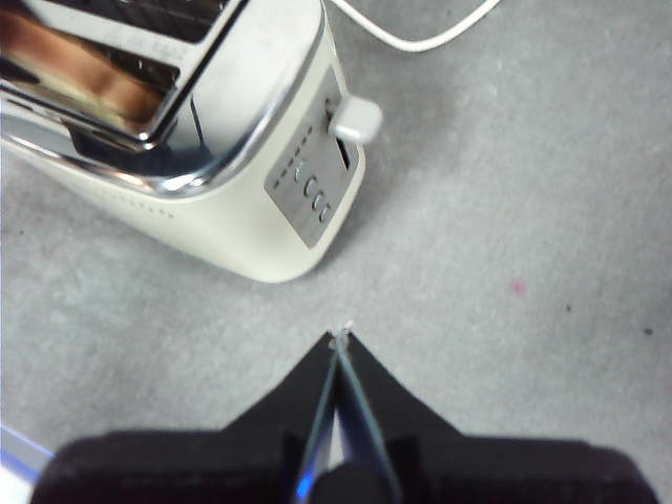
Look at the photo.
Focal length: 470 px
Question: After flipping this image so left swaps with right, is the toaster near x=204, y=120 on the left or right?
a) left
b) right
Answer: b)

Question: To give the toaster near x=204, y=120 more sideways clearance from the button near x=311, y=186, which way should the toaster near x=204, y=120 be slid in the image, right or left?
a) left
b) right
Answer: a)

